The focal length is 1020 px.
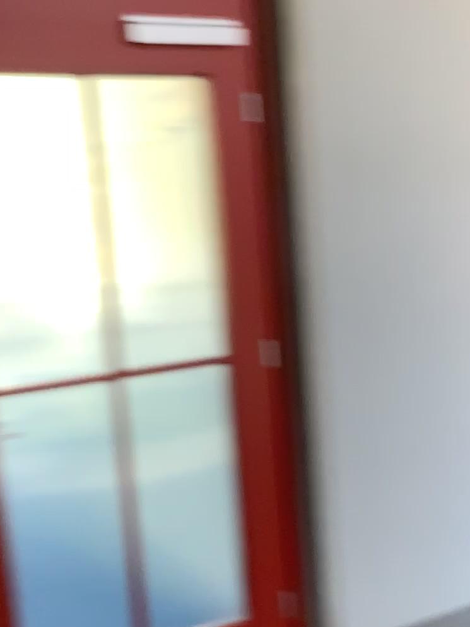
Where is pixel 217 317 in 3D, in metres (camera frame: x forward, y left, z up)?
(3.24, 0.06, -0.01)

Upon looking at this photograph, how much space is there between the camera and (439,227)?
353 centimetres

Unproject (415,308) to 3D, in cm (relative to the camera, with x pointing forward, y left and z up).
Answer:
(350, -62, 2)

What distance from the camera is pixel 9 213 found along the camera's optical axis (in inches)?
115

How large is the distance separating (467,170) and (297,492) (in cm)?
127

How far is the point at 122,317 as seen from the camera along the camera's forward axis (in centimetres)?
309

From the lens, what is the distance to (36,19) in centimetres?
293

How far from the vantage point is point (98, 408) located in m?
3.07

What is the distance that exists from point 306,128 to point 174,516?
1.30 m

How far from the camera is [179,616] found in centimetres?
322

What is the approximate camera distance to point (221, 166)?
10.5ft

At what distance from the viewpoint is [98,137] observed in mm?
3026

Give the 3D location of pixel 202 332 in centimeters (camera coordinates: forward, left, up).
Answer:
(323, 10, -6)

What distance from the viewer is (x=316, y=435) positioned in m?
3.33
